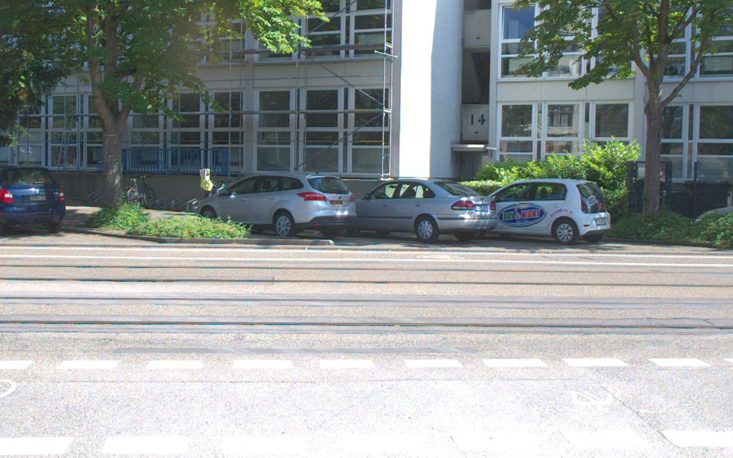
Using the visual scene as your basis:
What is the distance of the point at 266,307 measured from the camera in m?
8.95

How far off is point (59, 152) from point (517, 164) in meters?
17.4

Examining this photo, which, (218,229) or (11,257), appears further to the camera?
(218,229)

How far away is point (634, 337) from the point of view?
779 cm

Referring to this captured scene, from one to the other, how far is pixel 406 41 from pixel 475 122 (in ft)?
25.5

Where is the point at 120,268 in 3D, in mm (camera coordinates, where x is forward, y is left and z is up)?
(12117, 3775, -575)

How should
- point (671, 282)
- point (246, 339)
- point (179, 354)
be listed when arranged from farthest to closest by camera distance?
point (671, 282)
point (246, 339)
point (179, 354)

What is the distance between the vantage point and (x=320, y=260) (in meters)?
13.8

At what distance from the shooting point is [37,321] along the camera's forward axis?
25.6 feet

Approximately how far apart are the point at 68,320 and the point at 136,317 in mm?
663

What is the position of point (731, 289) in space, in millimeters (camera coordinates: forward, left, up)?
(11126, -4989, -786)

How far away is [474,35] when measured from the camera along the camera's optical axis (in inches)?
1300

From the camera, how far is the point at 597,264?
45.7ft

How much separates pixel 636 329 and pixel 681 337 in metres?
0.45

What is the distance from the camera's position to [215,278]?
440 inches

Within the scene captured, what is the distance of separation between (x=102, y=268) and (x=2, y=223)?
619 cm

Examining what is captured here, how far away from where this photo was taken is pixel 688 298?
33.7ft

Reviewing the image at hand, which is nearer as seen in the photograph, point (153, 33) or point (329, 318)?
point (329, 318)

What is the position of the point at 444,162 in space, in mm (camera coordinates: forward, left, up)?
(31477, -3065, 2523)

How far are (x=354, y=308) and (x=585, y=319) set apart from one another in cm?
249

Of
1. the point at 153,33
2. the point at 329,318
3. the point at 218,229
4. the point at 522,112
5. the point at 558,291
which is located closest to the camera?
the point at 329,318

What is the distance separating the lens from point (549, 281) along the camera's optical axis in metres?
11.6

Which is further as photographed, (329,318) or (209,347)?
(329,318)
